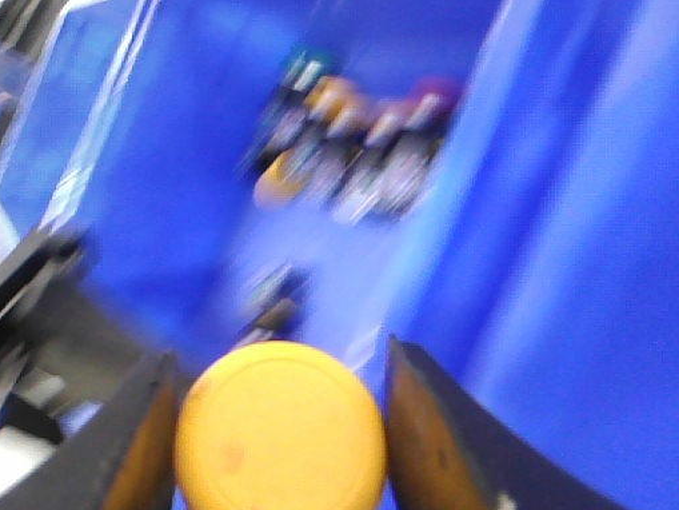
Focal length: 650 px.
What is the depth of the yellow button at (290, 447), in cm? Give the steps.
Physical span ≈ 3.4 cm
Edge pixels: (176, 447), (384, 447)
Span in the image = 384 - 176 = 208 px
Distance from the camera = focal length · physical span / span in the image = 650 · 3.4 / 208 = 10.6 cm
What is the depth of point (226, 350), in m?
0.56
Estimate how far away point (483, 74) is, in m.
0.22
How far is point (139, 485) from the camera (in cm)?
8.6
